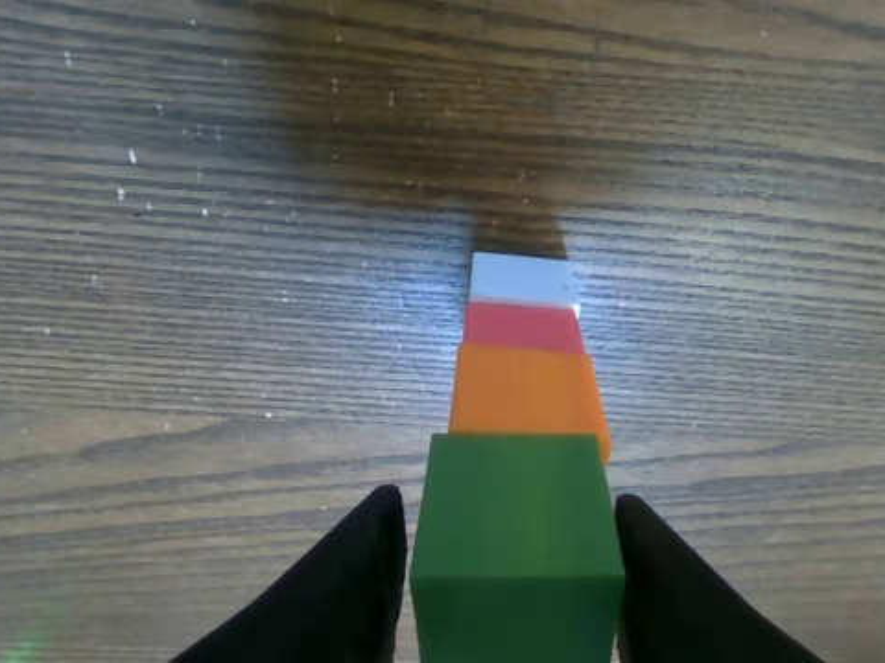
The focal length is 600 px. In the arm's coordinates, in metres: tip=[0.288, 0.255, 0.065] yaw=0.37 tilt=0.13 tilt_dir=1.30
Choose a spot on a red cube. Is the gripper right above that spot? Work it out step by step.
Red cube: at (522, 326)
Where the gripper would land: (510, 516)
Error right in the image ~ 0.004 m
Error up in the image ~ 0.012 m
Image right, in the arm's axes = (cos(yaw), sin(yaw)) = (cos(0.37), sin(0.37)) = (0.932, 0.362)
Image up, in the arm's axes = (-sin(yaw), cos(yaw)) = (-0.362, 0.932)
Move = error right * image right + error up * image up = 0.004 * (0.932, 0.362) + 0.012 * (-0.362, 0.932) = (-0.001, 0.013) m
Goal = tip + move = (0.288, 0.255) + (-0.001, 0.013) = (0.287, 0.268) m
Distance to move = sqrt((-0.001)**2 + 0.013**2) = 0.013 m
Lined up (within 0.02 m)? 0.013 < 0.02, so yes
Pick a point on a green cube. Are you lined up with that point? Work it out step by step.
Green cube: at (517, 564)
Where the gripper would land: (510, 516)
Error right in the image ~ 0.001 m
Error up in the image ~ 0.013 m, ignoring height (the point only appears below the landing spot because of the viewpoint)
Image right, in the arm's axes = (cos(yaw), sin(yaw)) = (cos(0.37), sin(0.37)) = (0.932, 0.362)
Image up, in the arm's axes = (-sin(yaw), cos(yaw)) = (-0.362, 0.932)
Move = error right * image right + error up * image up = 0.001 * (0.932, 0.362) + 0.013 * (-0.362, 0.932) = (-0.004, 0.012) m
Goal = tip + move = (0.288, 0.255) + (-0.004, 0.012) = (0.284, 0.267) m
Distance to move = sqrt((-0.004)**2 + 0.012**2) = 0.013 m
Lined up (within 0.02 m)? 0.013 < 0.02, so yes
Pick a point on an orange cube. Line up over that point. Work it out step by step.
Orange cube: at (528, 396)
Where the gripper would land: (510, 516)
Error right in the image ~ 0.004 m
Error up in the image ~ 0.013 m
Image right, in the arm's axes = (cos(yaw), sin(yaw)) = (cos(0.37), sin(0.37)) = (0.932, 0.362)
Image up, in the arm's axes = (-sin(yaw), cos(yaw)) = (-0.362, 0.932)
Move = error right * image right + error up * image up = 0.004 * (0.932, 0.362) + 0.013 * (-0.362, 0.932) = (-0.001, 0.014) m
Goal = tip + move = (0.288, 0.255) + (-0.001, 0.014) = (0.287, 0.269) m
Distance to move = sqrt((-0.001)**2 + 0.014**2) = 0.014 m
Already lined up (within 0.02 m)? 0.014 < 0.02, so yes
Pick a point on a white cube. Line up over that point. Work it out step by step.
White cube: at (522, 280)
Where the gripper would land: (510, 516)
Error right in the image ~ 0.004 m
Error up in the image ~ 0.012 m
Image right, in the arm's axes = (cos(yaw), sin(yaw)) = (cos(0.37), sin(0.37)) = (0.932, 0.362)
Image up, in the arm's axes = (-sin(yaw), cos(yaw)) = (-0.362, 0.932)
Move = error right * image right + error up * image up = 0.004 * (0.932, 0.362) + 0.012 * (-0.362, 0.932) = (-0.001, 0.013) m
Goal = tip + move = (0.288, 0.255) + (-0.001, 0.013) = (0.287, 0.268) m
Distance to move = sqrt((-0.001)**2 + 0.013**2) = 0.013 m
Already lined up (within 0.02 m)? 0.013 < 0.02, so yes
